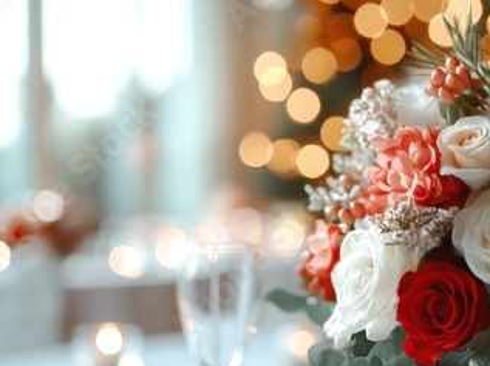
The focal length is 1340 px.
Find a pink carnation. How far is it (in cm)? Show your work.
Position in the image: (410, 173)
Endpoints: (367, 170), (464, 184)
Span in pixels = √((464 - 367)² + (184 - 170)²) = 98 px
Actual span ≈ 6.4 cm
Distance from the camera = focal length × actual span / span in pixels = 1340 × 6.4 / 98 = 87.5 cm
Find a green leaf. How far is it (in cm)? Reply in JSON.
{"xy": [393, 357], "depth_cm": 89.0}
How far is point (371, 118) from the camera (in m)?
0.933
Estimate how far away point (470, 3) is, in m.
0.941
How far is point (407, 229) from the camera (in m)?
0.851
